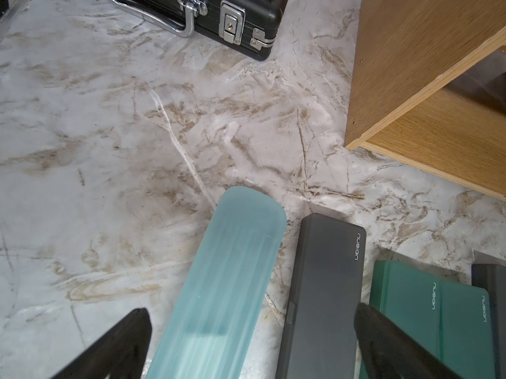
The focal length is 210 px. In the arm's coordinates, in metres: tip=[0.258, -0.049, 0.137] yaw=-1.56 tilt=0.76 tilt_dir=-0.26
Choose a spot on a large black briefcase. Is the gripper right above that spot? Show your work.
Large black briefcase: pixel (231, 20)
Spot straight below the gripper: (224, 284)
Gap right in the picture ≈ -0.003 m
Gap up in the picture ≈ 0.259 m
Picture right, in the arm's axes = (cos(yaw), sin(yaw)) = (cos(-1.56), sin(-1.56)) = (0.011, -1.000)
Picture up, in the arm's axes = (-sin(yaw), cos(yaw)) = (1.000, 0.011)
Move = gap right · picture right + gap up · picture up = -0.003 · (0.011, -1.000) + 0.259 · (1.000, 0.011) = (0.259, 0.006) m
Goal = tip + move = (0.258, -0.049) + (0.259, 0.006) = (0.517, -0.043) m
Length of the move = √(0.259² + 0.006²) = 0.259 m
Lined up (within 0.02 m)? 0.259 ≥ 0.02, so no
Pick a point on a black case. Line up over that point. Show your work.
Black case: pixel (320, 294)
Spot straight below the gripper: (224, 284)
Gap right in the picture ≈ 0.094 m
Gap up in the picture ≈ -0.010 m
Picture right, in the arm's axes = (cos(yaw), sin(yaw)) = (cos(-1.56), sin(-1.56)) = (0.011, -1.000)
Picture up, in the arm's axes = (-sin(yaw), cos(yaw)) = (1.000, 0.011)
Move = gap right · picture right + gap up · picture up = 0.094 · (0.011, -1.000) + (-0.010) · (1.000, 0.011) = (-0.009, -0.094) m
Goal = tip + move = (0.258, -0.049) + (-0.009, -0.094) = (0.249, -0.143) m
Length of the move = √((-0.009)² + (-0.094)²) = 0.094 m
Lined up before the move (within 0.02 m)? 0.094 ≥ 0.02, so no
